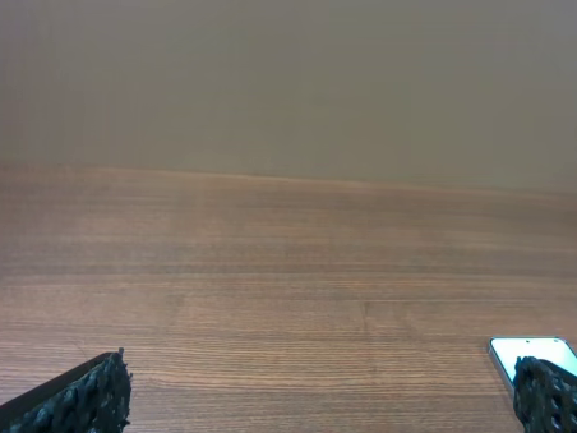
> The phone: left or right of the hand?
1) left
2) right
2)
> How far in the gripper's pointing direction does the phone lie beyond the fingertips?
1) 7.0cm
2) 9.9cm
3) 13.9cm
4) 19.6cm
4)
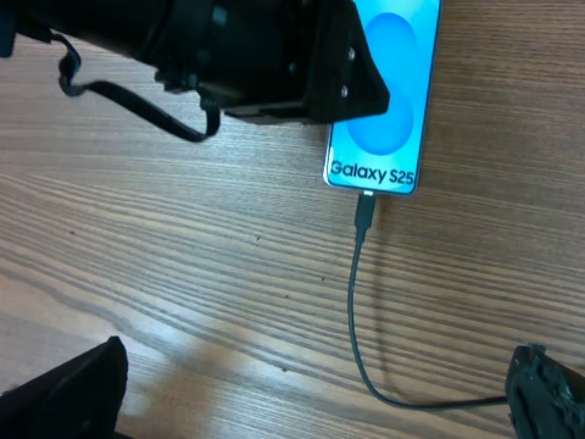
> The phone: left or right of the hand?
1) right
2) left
1)
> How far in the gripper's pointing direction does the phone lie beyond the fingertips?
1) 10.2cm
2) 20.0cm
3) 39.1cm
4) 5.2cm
2)
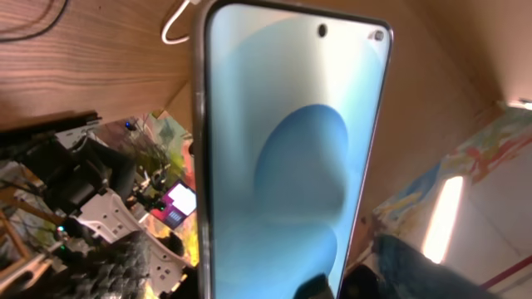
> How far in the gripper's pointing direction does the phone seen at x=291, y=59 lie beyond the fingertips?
0.7cm
